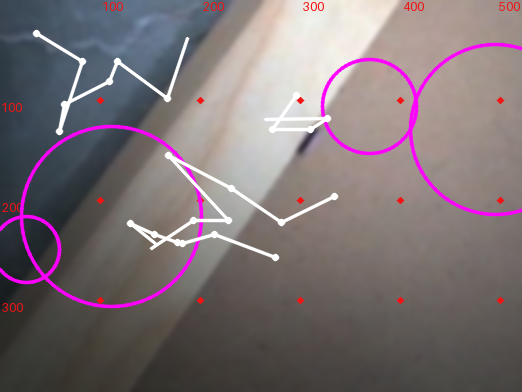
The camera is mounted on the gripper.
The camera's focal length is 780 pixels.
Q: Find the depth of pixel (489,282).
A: About 135 mm
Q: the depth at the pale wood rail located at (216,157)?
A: About 106 mm
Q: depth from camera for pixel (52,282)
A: About 98 mm
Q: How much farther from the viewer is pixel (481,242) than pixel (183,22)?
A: About 26 mm
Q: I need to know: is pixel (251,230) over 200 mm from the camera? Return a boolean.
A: False
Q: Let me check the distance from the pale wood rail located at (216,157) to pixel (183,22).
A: About 20 mm
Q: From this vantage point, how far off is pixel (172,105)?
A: About 104 mm
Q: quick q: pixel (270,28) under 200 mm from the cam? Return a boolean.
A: True
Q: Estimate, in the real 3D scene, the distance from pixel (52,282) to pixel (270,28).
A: About 44 mm
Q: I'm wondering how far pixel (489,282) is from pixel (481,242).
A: About 7 mm
